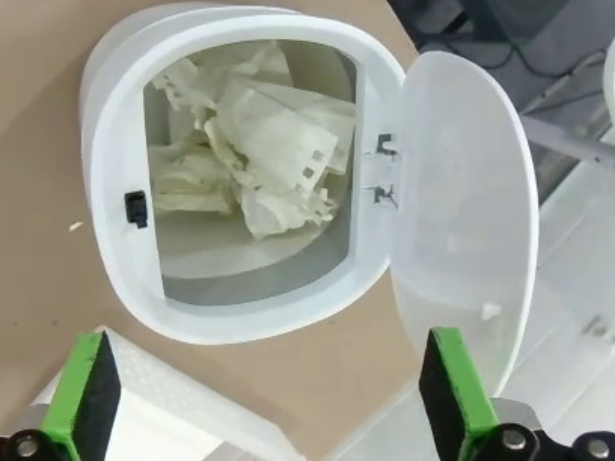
How much distance separates the camera from pixel [400, 170]? Answer: ~8.5 in.
Estimate depth: pixel [612, 399]. Answer: ~49.2 in.
How far is pixel [543, 410] to pixel [513, 145]? Answer: ~57.6 in.
Depth to pixel [273, 24], please. Answer: ~7.1 in.
